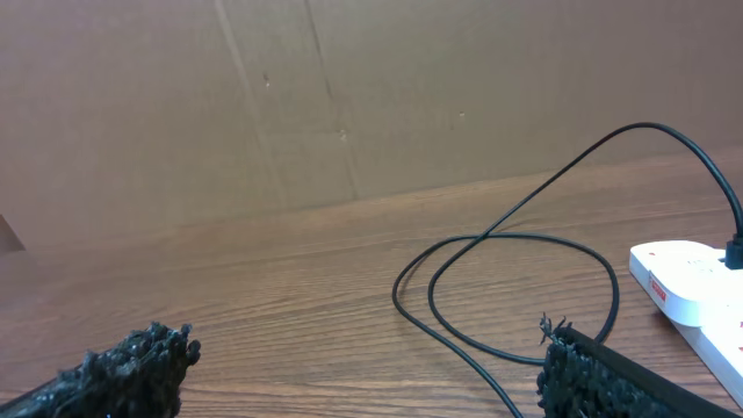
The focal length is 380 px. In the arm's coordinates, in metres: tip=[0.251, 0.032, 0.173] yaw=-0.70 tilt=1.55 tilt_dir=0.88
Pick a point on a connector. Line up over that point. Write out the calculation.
Connector: at (734, 250)
Where the gripper would land: below the picture
Error right in the picture ~ 0.221 m
Error up in the picture ~ 0.143 m
Picture right, in the arm's axes = (cos(yaw), sin(yaw)) = (cos(-0.70), sin(-0.70)) = (0.765, -0.644)
Picture up, in the arm's axes = (-sin(yaw), cos(yaw)) = (0.644, 0.765)
Move = error right * picture right + error up * picture up = 0.221 * (0.765, -0.644) + 0.143 * (0.644, 0.765) = (0.261, -0.033) m
New position = tip + move = (0.251, 0.032) + (0.261, -0.033) = (0.512, -0.001) m
Distance to move = sqrt(0.261**2 + (-0.033)**2) = 0.263 m
Lined up already (within 0.02 m)? 0.263 >= 0.02, so no
